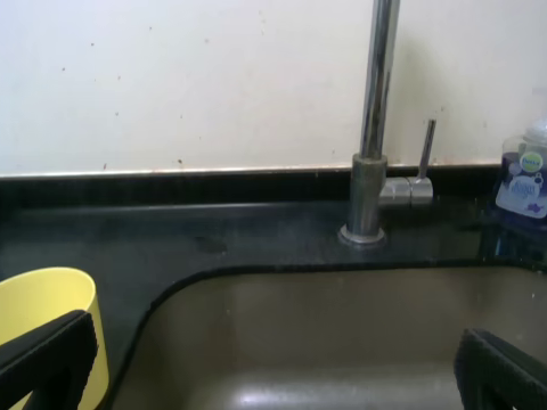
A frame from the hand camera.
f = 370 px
depth reading for the spot at pixel (344,152): 49 cm.
the spot at pixel (274,240) distance from viewpoint: 42 cm.
farther from camera (the spot at pixel (537,254) vs the spot at pixel (160,223)): The spot at pixel (160,223).
depth reading for the spot at pixel (213,380): 41 cm.
est. distance the spot at pixel (537,254) to the spot at pixel (95,265): 46 cm.
the spot at pixel (95,265) depth value: 40 cm.
distance from camera to the spot at pixel (132,229): 46 cm.
